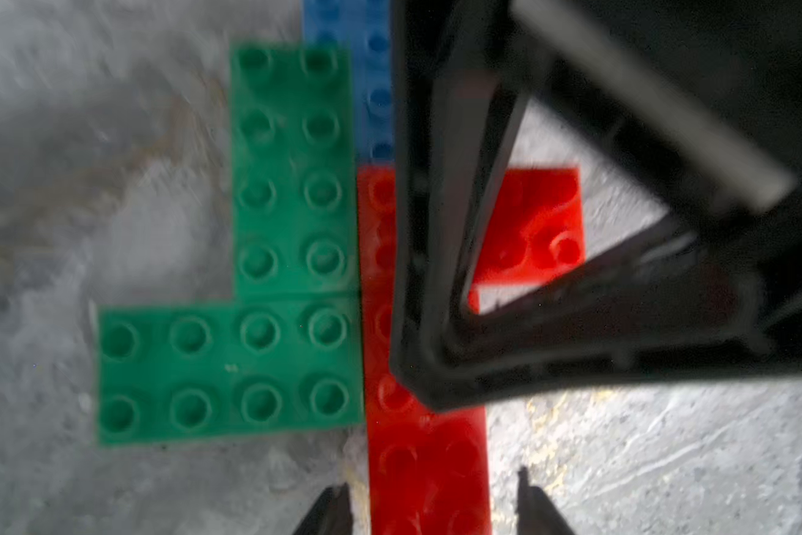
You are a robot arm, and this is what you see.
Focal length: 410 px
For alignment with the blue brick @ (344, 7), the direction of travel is left.
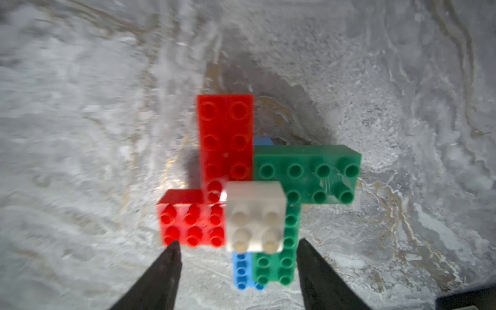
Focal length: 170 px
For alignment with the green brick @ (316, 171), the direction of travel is right.
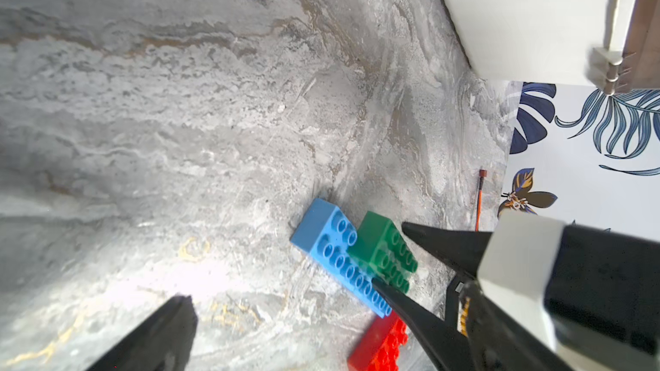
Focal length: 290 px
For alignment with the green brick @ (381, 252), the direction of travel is right.
